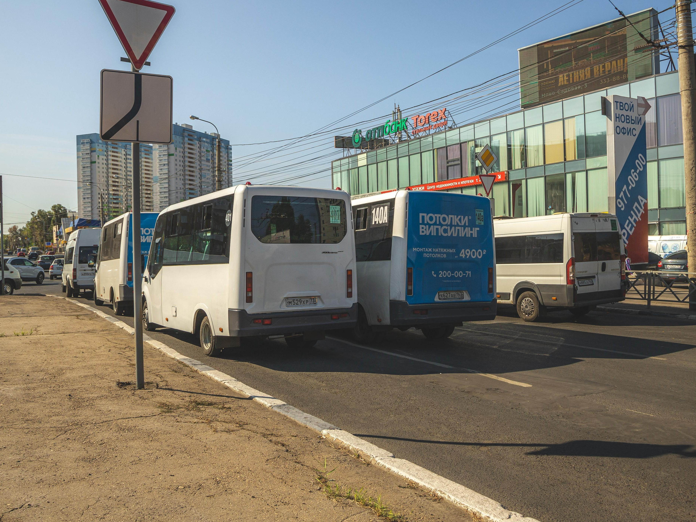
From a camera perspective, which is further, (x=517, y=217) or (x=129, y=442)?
(x=517, y=217)

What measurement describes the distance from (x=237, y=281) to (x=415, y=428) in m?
3.89

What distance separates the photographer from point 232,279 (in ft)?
27.1

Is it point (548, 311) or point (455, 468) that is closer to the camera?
point (455, 468)

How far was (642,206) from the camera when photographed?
19.1 m

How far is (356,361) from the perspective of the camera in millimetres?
8819

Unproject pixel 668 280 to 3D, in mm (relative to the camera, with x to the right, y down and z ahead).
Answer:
(9003, 536, 15885)

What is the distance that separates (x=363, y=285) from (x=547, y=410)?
16.7 feet

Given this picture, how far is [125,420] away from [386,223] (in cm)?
592

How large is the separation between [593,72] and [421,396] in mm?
38377

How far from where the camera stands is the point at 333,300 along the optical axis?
894 cm

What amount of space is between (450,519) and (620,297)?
40.5ft

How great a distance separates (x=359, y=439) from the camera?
4.77 meters

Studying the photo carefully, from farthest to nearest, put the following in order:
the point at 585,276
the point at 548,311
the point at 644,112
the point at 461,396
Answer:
the point at 644,112, the point at 548,311, the point at 585,276, the point at 461,396

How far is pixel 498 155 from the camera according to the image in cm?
4053

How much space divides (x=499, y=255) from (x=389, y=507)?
12.1m

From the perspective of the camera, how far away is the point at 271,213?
8499 millimetres

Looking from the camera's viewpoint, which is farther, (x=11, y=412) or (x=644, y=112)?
(x=644, y=112)

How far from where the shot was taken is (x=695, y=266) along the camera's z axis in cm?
1484

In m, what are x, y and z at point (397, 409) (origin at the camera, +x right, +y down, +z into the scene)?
(0.51, 1.54, 5.90)

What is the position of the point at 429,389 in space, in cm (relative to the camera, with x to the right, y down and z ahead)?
(97, 153, 676)

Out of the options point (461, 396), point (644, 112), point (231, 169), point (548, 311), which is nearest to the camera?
point (461, 396)

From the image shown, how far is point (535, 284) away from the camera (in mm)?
13833
